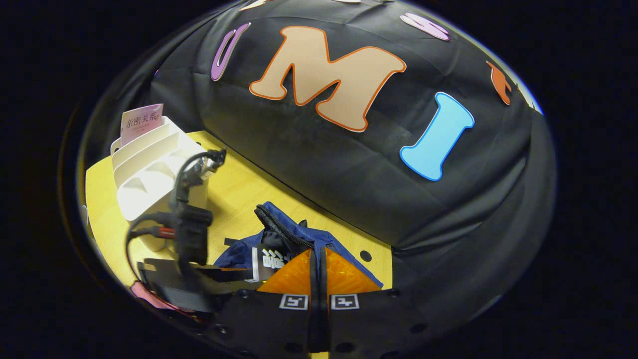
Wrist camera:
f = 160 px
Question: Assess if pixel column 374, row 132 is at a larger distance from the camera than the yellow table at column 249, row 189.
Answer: No

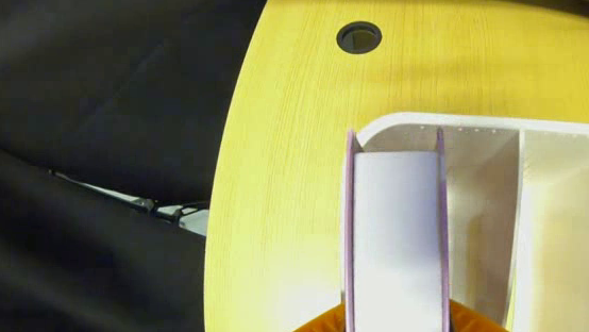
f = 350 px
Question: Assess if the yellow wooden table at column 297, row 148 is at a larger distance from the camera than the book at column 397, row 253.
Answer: Yes

